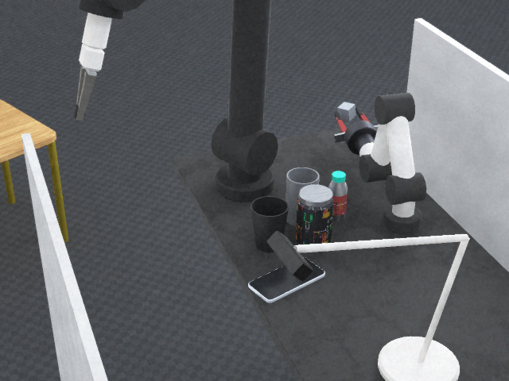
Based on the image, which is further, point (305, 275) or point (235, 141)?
point (235, 141)

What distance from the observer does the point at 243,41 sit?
1819 millimetres

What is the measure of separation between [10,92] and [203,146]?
1169 mm

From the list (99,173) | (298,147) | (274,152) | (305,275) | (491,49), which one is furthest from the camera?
(491,49)

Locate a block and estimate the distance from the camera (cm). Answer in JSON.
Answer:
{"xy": [347, 111], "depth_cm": 214.5}

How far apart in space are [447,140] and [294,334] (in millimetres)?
833

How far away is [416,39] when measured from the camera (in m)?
2.24

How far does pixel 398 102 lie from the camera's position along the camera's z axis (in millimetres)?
1828

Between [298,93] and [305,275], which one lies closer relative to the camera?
[305,275]

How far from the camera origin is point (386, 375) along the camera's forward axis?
1.48m

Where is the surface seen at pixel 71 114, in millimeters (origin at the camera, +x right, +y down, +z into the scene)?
(-897, -372, 4133)

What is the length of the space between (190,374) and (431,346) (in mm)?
1231

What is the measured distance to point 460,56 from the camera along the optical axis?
2.06m

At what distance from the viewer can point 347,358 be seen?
153.6 cm

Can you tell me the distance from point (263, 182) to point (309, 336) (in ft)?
1.66

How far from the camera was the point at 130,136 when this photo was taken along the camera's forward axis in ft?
12.95

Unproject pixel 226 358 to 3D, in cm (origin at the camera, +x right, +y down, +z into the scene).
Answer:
(-9.0, 53.3, 267.7)

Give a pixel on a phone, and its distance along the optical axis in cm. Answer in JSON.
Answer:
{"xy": [282, 282], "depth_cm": 171.1}

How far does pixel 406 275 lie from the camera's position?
68.83 inches
